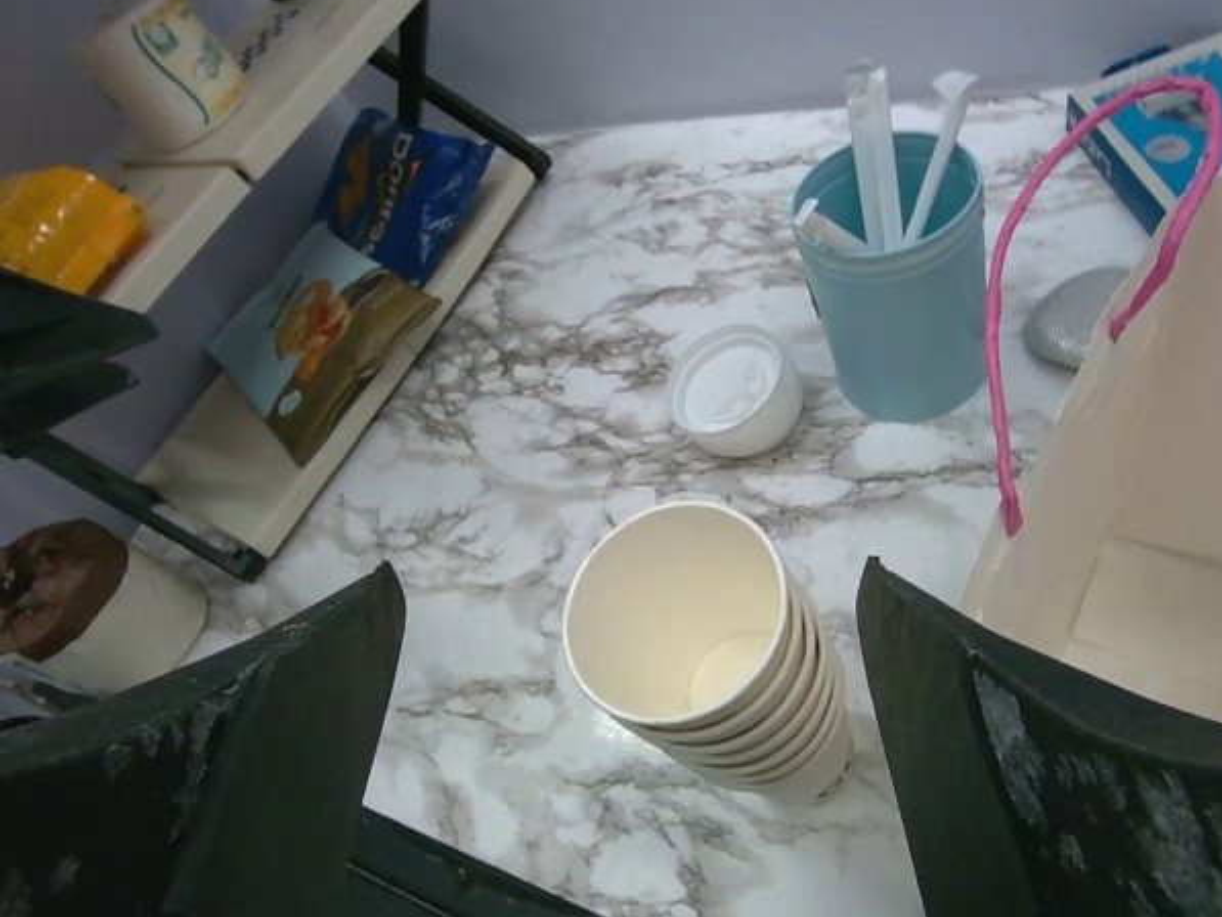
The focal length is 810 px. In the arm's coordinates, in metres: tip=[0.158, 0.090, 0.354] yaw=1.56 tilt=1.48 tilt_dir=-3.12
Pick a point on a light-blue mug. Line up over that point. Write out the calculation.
Light-blue mug: at (903, 312)
Going straight down, the gripper lands at: (884, 869)
Gap right in the image ≈ 0.071 m
Gap up in the image ≈ 0.275 m
Image right, in the arm's axes = (cos(yaw), sin(yaw)) = (cos(1.56), sin(1.56)) = (0.011, 1.000)
Image up, in the arm's axes = (-sin(yaw), cos(yaw)) = (-1.000, 0.011)
Move = gap right × image right + gap up × image up = 0.071 × (0.011, 1.000) + 0.275 × (-1.000, 0.011) = (-0.274, 0.074) m
New position = tip + move = (0.158, 0.090) + (-0.274, 0.074) = (-0.116, 0.164) m
Length of the move = √((-0.274)² + 0.074²) = 0.284 m
Lined up already (within 0.02 m)? 0.284 ≥ 0.02, so no
